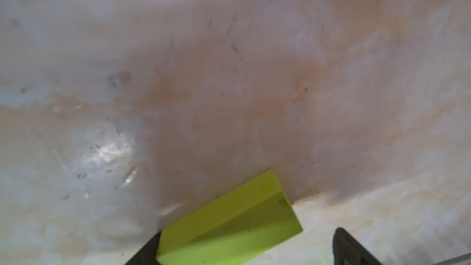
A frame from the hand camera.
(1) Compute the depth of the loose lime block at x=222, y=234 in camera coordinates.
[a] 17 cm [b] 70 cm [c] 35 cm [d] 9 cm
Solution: [d] 9 cm
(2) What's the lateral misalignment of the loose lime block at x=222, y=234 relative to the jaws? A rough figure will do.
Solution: Left by 1 cm
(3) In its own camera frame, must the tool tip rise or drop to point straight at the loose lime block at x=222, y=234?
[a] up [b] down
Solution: [a] up
